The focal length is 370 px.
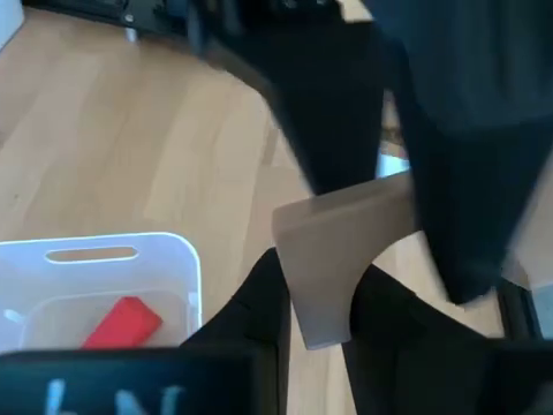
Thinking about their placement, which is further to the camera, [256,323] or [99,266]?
[99,266]

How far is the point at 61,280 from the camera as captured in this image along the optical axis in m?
0.27

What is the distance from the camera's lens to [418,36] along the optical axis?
57 millimetres

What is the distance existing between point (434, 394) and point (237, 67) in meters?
0.10

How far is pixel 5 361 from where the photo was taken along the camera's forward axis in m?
0.04

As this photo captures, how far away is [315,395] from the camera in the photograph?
0.28 meters

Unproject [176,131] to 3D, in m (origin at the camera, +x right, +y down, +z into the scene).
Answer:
(-0.103, -0.078, 0.387)

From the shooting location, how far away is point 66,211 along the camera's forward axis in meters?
0.33

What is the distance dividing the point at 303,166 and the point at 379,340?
61 mm

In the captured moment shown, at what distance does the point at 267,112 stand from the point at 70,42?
241 millimetres

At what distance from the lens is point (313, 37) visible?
116mm

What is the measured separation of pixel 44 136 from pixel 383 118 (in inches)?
13.95

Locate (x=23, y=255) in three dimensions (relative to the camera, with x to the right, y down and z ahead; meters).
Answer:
(-0.161, 0.030, 0.237)

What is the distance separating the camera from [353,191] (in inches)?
3.52

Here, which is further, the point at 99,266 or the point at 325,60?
the point at 99,266

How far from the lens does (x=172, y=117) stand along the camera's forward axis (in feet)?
1.30

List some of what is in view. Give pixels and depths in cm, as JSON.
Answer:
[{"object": "plain tan block", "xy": [332, 259], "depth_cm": 8.3}]
